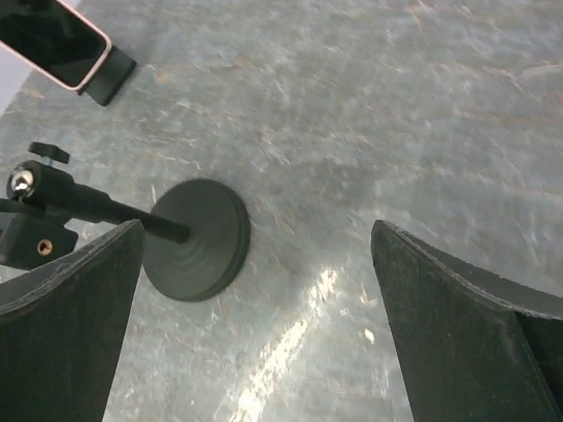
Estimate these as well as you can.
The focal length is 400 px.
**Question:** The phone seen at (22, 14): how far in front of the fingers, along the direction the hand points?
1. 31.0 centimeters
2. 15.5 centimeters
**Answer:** 1

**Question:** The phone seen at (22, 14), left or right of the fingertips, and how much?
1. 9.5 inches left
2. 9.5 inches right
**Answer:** 1

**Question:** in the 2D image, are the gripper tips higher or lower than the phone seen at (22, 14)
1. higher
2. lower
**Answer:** 2

